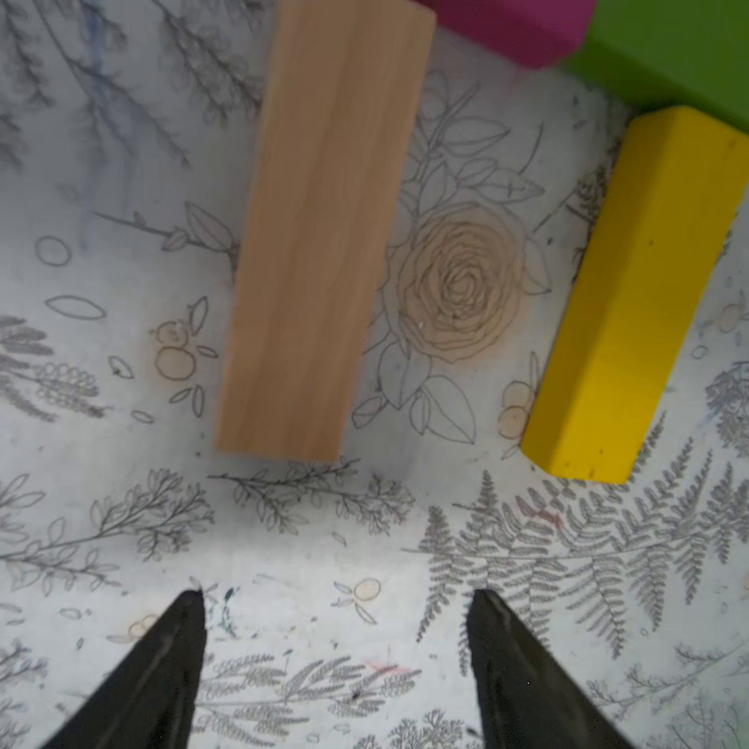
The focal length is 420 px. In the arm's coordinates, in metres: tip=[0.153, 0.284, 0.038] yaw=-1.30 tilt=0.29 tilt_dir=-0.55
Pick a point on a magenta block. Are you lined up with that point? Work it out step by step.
Magenta block: pixel (532, 32)
Spot straight below the gripper: (318, 533)
Gap right in the image ~ 0.044 m
Gap up in the image ~ 0.116 m
Image right, in the arm's axes = (cos(yaw), sin(yaw)) = (cos(-1.30), sin(-1.30)) = (0.267, -0.964)
Image up, in the arm's axes = (-sin(yaw), cos(yaw)) = (0.964, 0.267)
Move = gap right * image right + gap up * image up = 0.044 * (0.267, -0.964) + 0.116 * (0.964, 0.267) = (0.124, -0.011) m
Target = tip + move = (0.153, 0.284) + (0.124, -0.011) = (0.277, 0.273) m
Distance to move = sqrt(0.124**2 + (-0.011)**2) = 0.124 m
Lined up (within 0.02 m)? 0.124 >= 0.02, so no
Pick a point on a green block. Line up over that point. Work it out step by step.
Green block: pixel (711, 55)
Spot straight below the gripper: (318, 533)
Gap right in the image ~ 0.090 m
Gap up in the image ~ 0.115 m
Image right, in the arm's axes = (cos(yaw), sin(yaw)) = (cos(-1.30), sin(-1.30)) = (0.267, -0.964)
Image up, in the arm's axes = (-sin(yaw), cos(yaw)) = (0.964, 0.267)
Move = gap right * image right + gap up * image up = 0.090 * (0.267, -0.964) + 0.115 * (0.964, 0.267) = (0.135, -0.056) m
Target = tip + move = (0.153, 0.284) + (0.135, -0.056) = (0.288, 0.228) m
Distance to move = sqrt(0.135**2 + (-0.056)**2) = 0.146 m
Lined up before the move (within 0.02 m)? 0.146 >= 0.02, so no
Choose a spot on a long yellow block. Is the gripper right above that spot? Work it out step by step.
Long yellow block: pixel (686, 162)
Spot straight below the gripper: (318, 533)
Gap right in the image ~ 0.090 m
Gap up in the image ~ 0.094 m
Image right, in the arm's axes = (cos(yaw), sin(yaw)) = (cos(-1.30), sin(-1.30)) = (0.267, -0.964)
Image up, in the arm's axes = (-sin(yaw), cos(yaw)) = (0.964, 0.267)
Move = gap right * image right + gap up * image up = 0.090 * (0.267, -0.964) + 0.094 * (0.964, 0.267) = (0.115, -0.062) m
Target = tip + move = (0.153, 0.284) + (0.115, -0.062) = (0.268, 0.222) m
Distance to move = sqrt(0.115**2 + (-0.062)**2) = 0.131 m
Lined up (within 0.02 m)? 0.131 >= 0.02, so no
